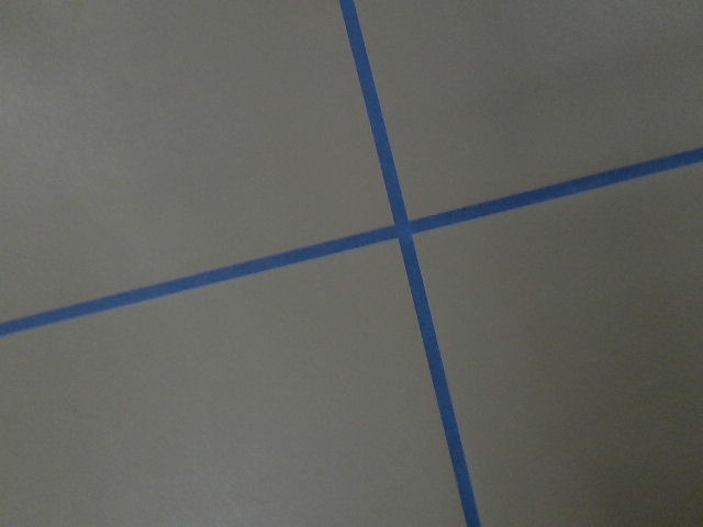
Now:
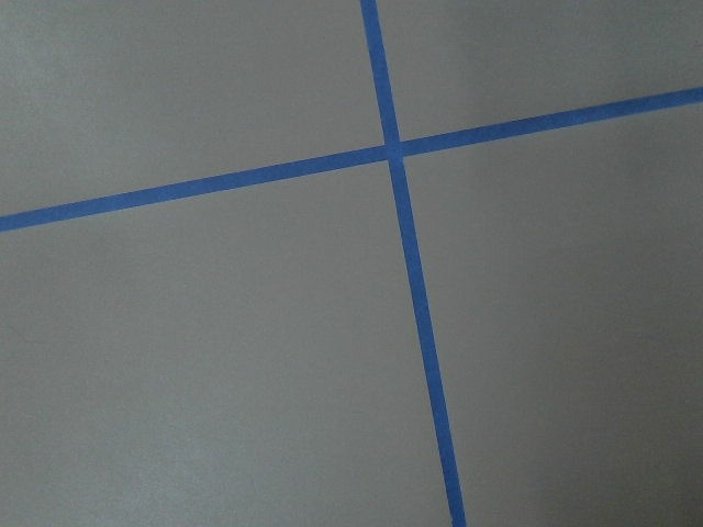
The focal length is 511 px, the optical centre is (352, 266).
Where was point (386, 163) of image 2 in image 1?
[395, 241]
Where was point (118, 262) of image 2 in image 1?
[162, 342]
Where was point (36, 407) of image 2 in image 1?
[96, 474]
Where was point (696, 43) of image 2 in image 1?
[681, 111]
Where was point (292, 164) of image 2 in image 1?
[312, 246]
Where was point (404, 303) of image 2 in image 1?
[421, 367]
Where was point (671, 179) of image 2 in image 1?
[667, 239]
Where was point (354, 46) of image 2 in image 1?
[361, 139]
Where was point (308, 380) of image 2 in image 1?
[336, 442]
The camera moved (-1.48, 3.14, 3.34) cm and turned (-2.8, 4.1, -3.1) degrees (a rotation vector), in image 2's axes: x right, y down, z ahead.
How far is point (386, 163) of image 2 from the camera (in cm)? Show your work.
Same point in image 1: (395, 241)
Lens distortion: small
Without the rotation = (395, 241) rotated by (2.8, -4.1, 3.1) degrees = (360, 217)
Parallax in y = 217 - 163 = 54 px
Pixels from centre = 217 - 266 = -49 px
Depth = (focal length * move down - pixels from centre * move ahead) / parallax = (511 * 3.14 - (-49) * 3.34) / 54 = (1604.54 - (-163.66)) / 54 = 1768.2 / 54 = 32.7 cm
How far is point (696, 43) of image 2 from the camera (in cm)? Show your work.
Same point in image 1: (681, 111)
Lens distortion: small
Without the rotation = (681, 111) rotated by (2.8, -4.1, 3.1) degrees = (644, 107)
Parallax in y = 107 - 43 = 64 px
Pixels from centre = 107 - 266 = -159 px
Depth = (focal length * move down - pixels from centre * move ahead) / parallax = (511 * 3.14 - (-159) * 3.34) / 64 = (1604.54 - (-531.06)) / 64 = 2135.6 / 64 = 33.4 cm
